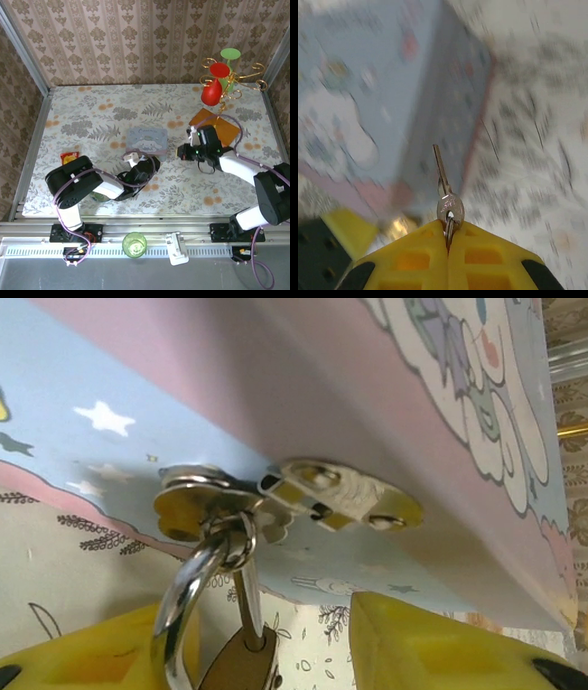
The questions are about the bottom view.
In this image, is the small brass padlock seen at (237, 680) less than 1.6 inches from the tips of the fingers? Yes
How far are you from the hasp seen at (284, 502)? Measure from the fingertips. Approximately 1.5 inches
